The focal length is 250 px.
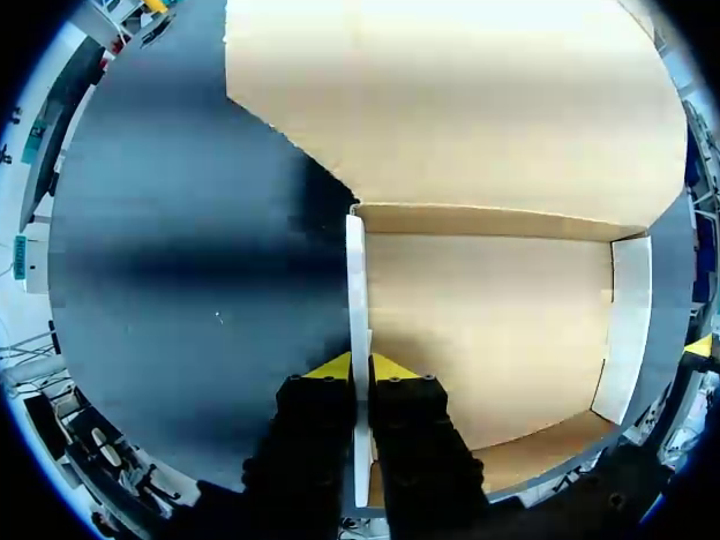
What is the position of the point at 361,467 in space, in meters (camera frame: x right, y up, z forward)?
(0.000, -0.098, 0.091)

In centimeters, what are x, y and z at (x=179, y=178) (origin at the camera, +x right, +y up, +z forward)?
(-11.6, 5.8, 11.7)

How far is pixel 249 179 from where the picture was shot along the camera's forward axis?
0.376 feet

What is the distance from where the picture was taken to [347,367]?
0.09m

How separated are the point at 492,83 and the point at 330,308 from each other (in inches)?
6.85

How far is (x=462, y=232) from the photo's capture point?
115 mm

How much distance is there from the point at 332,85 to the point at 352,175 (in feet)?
0.21

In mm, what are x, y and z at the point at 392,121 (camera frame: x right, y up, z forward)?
(18, 80, 114)

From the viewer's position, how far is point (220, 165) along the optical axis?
115 mm

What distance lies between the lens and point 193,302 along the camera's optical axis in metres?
0.12

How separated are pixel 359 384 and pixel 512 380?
96mm

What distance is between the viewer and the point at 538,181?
0.12m

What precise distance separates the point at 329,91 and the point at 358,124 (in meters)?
0.03

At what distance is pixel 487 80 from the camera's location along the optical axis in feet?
0.35

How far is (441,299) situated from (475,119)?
0.358ft

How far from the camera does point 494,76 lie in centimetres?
10.6

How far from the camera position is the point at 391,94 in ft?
0.37
